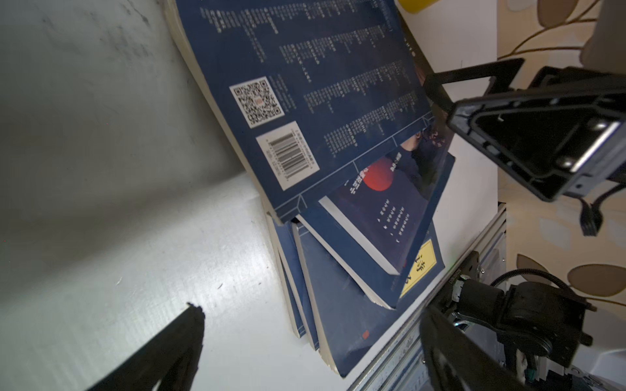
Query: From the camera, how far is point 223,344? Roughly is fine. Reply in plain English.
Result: The camera sees point 223,344 at a depth of 17 centimeters.
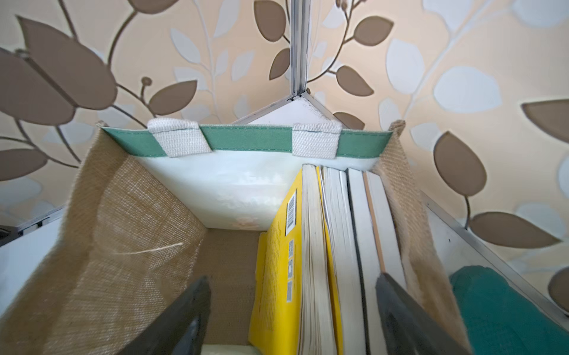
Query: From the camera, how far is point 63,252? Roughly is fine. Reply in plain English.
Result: The camera sees point 63,252 at a depth of 13 centimeters.
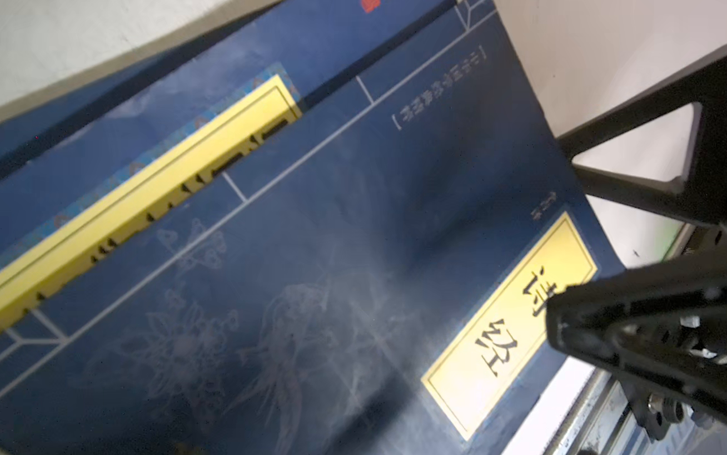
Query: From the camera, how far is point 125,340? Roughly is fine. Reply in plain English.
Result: The camera sees point 125,340 at a depth of 10 centimeters.
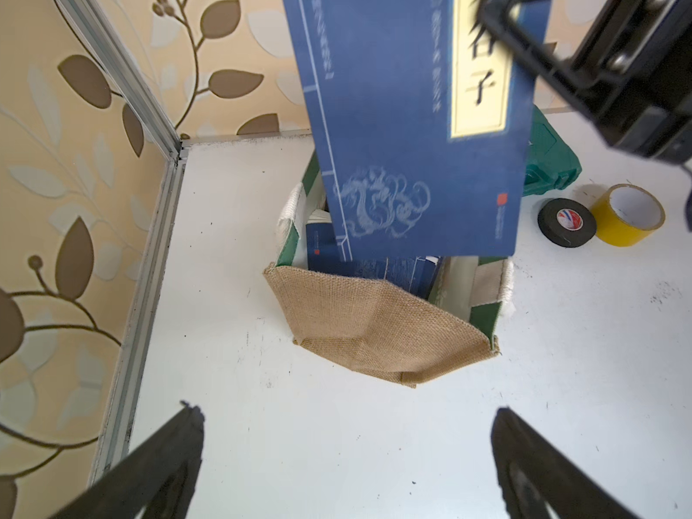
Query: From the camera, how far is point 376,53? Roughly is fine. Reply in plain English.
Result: The camera sees point 376,53 at a depth of 17 centimeters.
